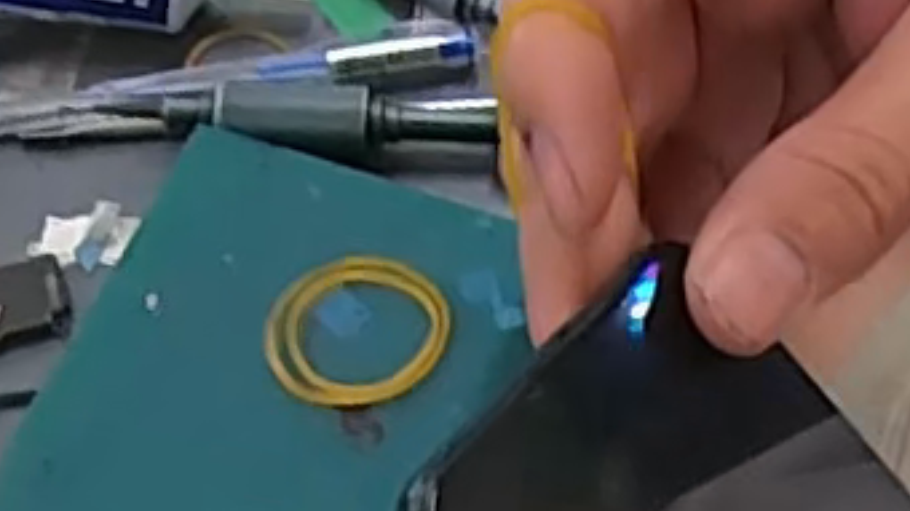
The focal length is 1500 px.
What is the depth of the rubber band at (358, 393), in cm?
30.0
